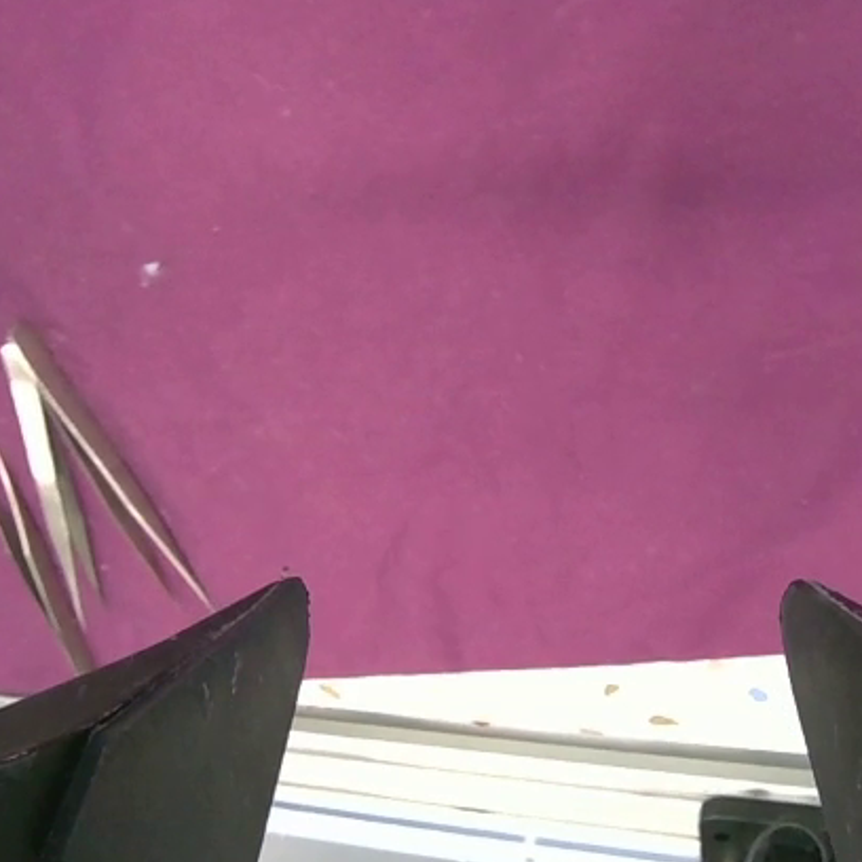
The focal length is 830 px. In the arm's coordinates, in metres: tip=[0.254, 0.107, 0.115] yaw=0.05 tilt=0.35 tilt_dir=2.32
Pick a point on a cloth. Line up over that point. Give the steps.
Cloth: pixel (579, 311)
Where the gripper would land: (634, 351)
Gap right in the image ~ -0.015 m
Gap up in the image ~ 0.011 m
Image right, in the arm's axes = (cos(yaw), sin(yaw)) = (cos(0.05), sin(0.05)) = (0.999, 0.050)
Image up, in the arm's axes = (-sin(yaw), cos(yaw)) = (-0.050, 0.999)
Move = gap right * image right + gap up * image up = -0.015 * (0.999, 0.050) + 0.011 * (-0.050, 0.999) = (-0.016, 0.010) m
Target = tip + move = (0.254, 0.107) + (-0.016, 0.010) = (0.238, 0.117) m
Distance to move = sqrt((-0.016)**2 + 0.010**2) = 0.019 m
Lined up to begin with (within 0.02 m)? 0.019 < 0.02, so yes
